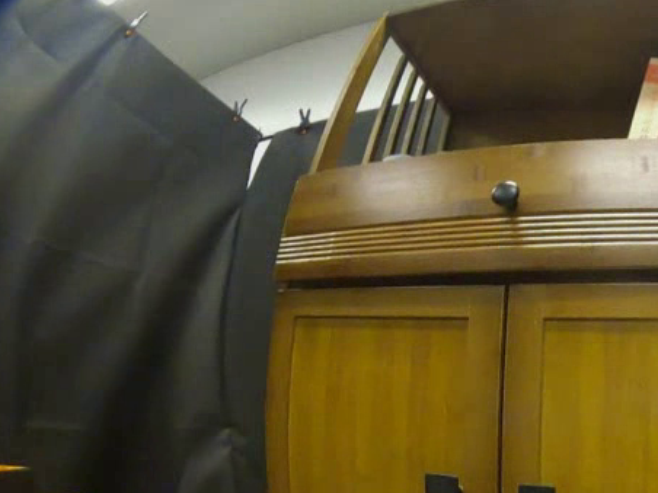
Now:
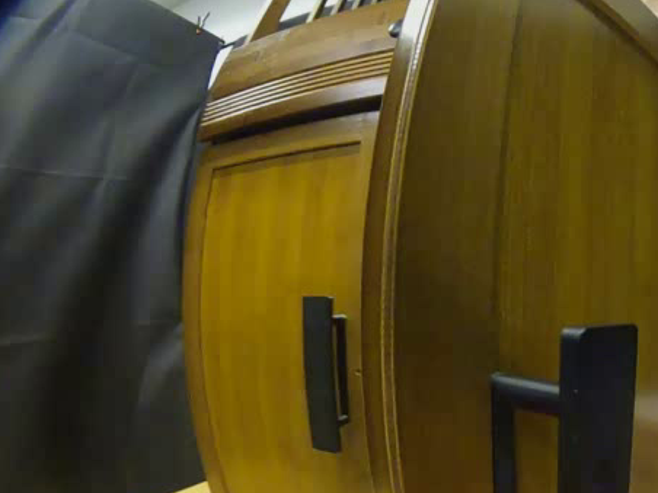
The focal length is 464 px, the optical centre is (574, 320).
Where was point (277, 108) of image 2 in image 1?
[370, 265]
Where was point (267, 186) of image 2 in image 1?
[363, 346]
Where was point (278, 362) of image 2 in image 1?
out of view
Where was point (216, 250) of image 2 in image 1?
[305, 402]
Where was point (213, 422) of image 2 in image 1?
out of view
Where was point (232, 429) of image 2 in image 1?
out of view
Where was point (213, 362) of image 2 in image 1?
out of view
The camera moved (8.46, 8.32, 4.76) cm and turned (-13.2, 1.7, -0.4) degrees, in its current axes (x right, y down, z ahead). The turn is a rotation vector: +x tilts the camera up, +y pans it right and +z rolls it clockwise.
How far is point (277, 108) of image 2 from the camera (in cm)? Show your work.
Match in image 1: (370, 265)
Lens distortion: too large to triangulate
Estimated depth ≈ 36.2 cm
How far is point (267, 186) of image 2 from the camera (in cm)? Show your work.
Match in image 1: (363, 346)
Lens distortion: too large to triangulate
Estimated depth ≈ 37.8 cm
